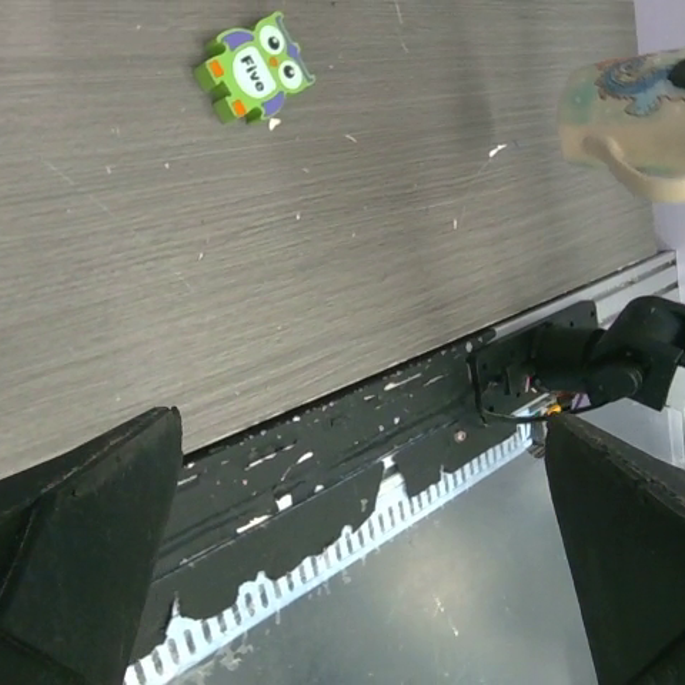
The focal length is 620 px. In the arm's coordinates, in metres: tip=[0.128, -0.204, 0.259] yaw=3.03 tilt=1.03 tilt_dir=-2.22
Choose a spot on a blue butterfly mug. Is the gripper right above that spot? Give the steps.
Blue butterfly mug: at (677, 141)
Where the gripper would land: (72, 364)
Offset right in the picture ≈ 0.306 m
Offset up in the picture ≈ 0.135 m
Picture right, in the arm's axes = (cos(yaw), sin(yaw)) = (cos(3.03), sin(3.03)) = (-0.994, 0.111)
Picture up, in the arm's axes = (-sin(yaw), cos(yaw)) = (-0.111, -0.994)
Move = offset right × picture right + offset up × picture up = 0.306 × (-0.994, 0.111) + 0.135 × (-0.111, -0.994) = (-0.319, -0.100) m
Target = tip + move = (0.128, -0.204) + (-0.319, -0.100) = (-0.191, -0.304) m
Distance to move = √((-0.319)² + (-0.100)²) = 0.334 m
Lined up (within 0.02 m)? 0.334 ≥ 0.02, so no
